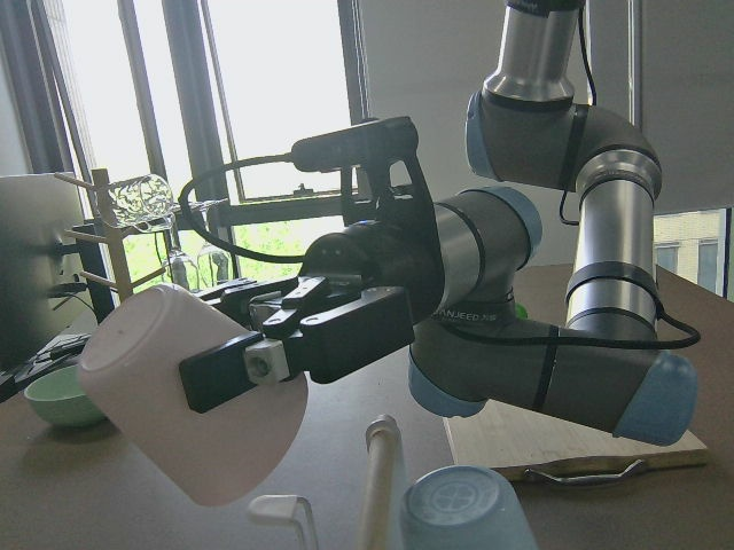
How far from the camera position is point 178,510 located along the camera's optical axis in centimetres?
50.4

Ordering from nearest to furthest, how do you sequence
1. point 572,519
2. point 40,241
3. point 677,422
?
point 677,422
point 572,519
point 40,241

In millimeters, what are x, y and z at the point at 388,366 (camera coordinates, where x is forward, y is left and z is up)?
(759, -29, -125)

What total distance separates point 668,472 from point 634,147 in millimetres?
303

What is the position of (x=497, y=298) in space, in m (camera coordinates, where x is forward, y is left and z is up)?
(0.367, -0.089, -0.014)

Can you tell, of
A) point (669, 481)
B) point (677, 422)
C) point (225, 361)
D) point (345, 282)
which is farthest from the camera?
point (669, 481)

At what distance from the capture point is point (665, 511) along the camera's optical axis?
438 mm

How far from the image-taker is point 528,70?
0.494 m

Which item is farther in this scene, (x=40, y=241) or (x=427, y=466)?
(x=40, y=241)

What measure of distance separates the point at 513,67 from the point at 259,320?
1.202ft

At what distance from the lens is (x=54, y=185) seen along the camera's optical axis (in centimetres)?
105.1

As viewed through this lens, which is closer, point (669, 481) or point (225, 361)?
point (225, 361)

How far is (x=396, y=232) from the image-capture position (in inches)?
12.36

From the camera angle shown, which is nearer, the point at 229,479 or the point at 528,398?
the point at 229,479

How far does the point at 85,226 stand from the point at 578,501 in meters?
1.069

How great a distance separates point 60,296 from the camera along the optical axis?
104.6 cm

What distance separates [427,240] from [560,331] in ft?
0.388

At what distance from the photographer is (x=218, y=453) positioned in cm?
24.6

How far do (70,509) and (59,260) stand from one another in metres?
0.666

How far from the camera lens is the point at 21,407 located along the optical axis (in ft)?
2.485

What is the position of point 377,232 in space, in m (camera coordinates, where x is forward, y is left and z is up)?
(0.308, -0.006, 0.027)

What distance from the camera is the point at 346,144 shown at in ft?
0.999

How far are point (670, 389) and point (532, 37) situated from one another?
32.4 centimetres
